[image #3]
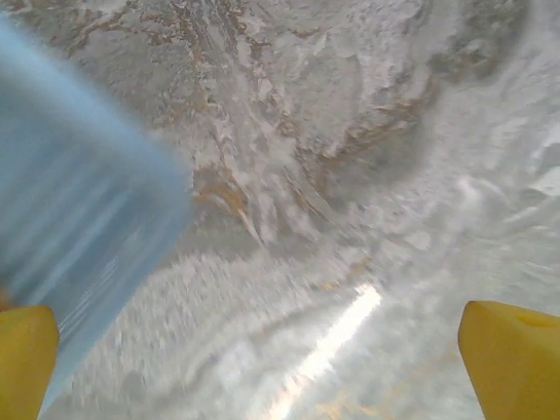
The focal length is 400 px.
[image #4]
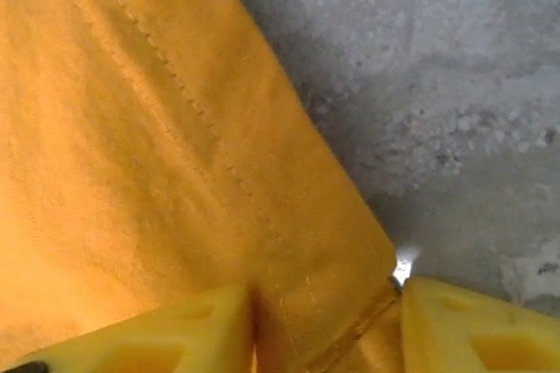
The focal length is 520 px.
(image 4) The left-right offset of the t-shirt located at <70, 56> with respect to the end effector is 5.0 centimetres left.
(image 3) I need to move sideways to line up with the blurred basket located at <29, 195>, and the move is 10.4 centimetres left.
